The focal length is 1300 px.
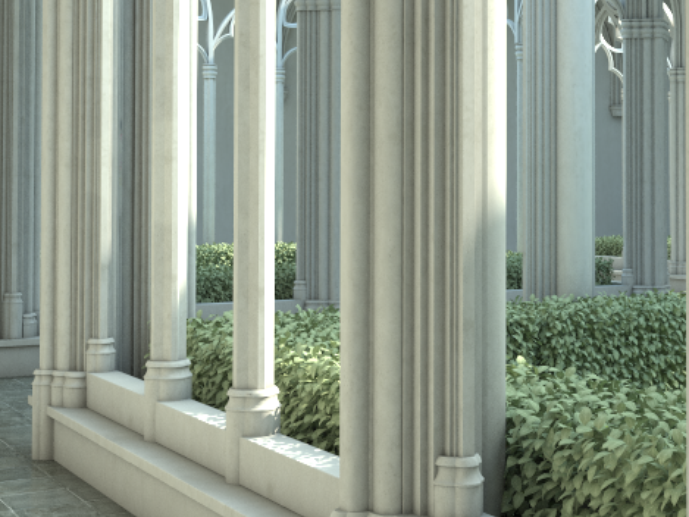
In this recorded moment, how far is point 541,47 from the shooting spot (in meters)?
10.5

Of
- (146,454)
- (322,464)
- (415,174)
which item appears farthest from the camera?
(146,454)

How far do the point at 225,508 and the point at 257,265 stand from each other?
1.14m

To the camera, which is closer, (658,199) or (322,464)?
(322,464)

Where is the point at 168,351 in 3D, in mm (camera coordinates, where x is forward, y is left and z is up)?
(7514, 972, -514)

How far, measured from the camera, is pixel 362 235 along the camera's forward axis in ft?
15.6

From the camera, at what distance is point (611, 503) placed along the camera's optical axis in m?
4.38

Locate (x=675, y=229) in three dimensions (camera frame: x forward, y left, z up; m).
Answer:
(22.85, -5.90, 0.50)

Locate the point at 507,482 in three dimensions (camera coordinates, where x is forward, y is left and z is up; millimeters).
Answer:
(5030, -628, -859)

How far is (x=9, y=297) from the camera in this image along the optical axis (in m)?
13.1

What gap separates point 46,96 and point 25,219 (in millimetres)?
4588

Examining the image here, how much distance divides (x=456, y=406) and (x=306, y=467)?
1.21 metres

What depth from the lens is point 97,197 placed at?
345 inches

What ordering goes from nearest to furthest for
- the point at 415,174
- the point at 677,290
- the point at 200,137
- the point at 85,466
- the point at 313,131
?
the point at 415,174
the point at 85,466
the point at 313,131
the point at 677,290
the point at 200,137

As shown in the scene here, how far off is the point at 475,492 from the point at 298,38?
10.6 metres

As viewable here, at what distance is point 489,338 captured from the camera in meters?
4.89

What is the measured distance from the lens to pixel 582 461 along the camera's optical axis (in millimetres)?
4504

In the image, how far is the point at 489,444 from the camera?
16.1ft

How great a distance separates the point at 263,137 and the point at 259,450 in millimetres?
1465

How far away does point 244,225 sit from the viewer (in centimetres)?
634

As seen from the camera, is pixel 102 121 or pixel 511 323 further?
pixel 511 323

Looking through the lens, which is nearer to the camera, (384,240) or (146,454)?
(384,240)

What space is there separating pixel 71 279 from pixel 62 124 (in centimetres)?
103
